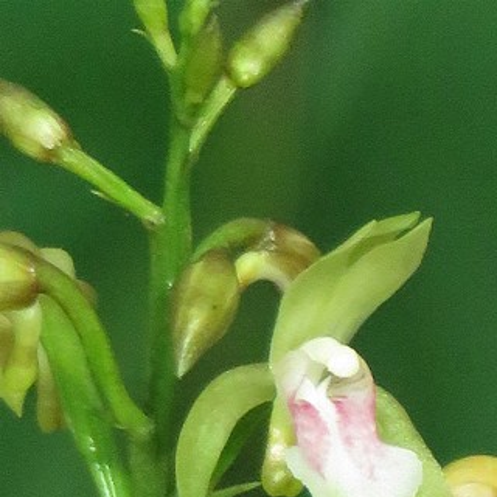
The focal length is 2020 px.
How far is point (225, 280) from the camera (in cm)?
9.4
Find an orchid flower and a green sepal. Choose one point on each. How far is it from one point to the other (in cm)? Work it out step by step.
Orchid flower: pixel (325, 396), depth ~ 9.9 cm
Green sepal: pixel (350, 283), depth ~ 10.1 cm
Difference across the image ~ 0.6 cm
Depth difference = 10.1 - 9.9 = 0.2 cm
Straight-line distance = sqrt(difference across the image**2 + depth difference**2) = sqrt(0.6**2 + 0.2**2) = 0.6 cm
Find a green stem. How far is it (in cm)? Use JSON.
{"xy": [159, 476], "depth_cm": 10.0}
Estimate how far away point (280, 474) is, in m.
0.099
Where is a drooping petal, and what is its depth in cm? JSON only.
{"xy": [342, 435], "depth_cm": 9.9}
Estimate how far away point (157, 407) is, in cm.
10.0
